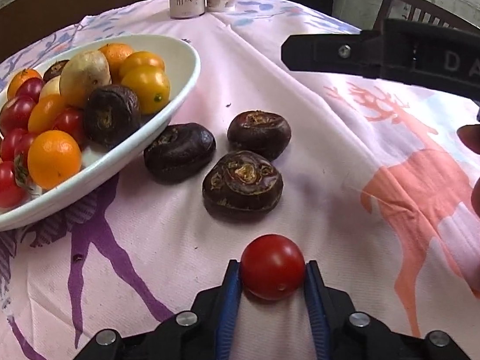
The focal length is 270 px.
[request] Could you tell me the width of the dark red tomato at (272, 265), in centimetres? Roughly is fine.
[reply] 3 centimeters
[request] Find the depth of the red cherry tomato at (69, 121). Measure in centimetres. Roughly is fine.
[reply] 13 centimeters
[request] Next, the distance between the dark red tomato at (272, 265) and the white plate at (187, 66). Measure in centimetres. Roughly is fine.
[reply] 16 centimeters
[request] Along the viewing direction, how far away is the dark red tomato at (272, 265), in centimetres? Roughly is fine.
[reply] 11 centimeters
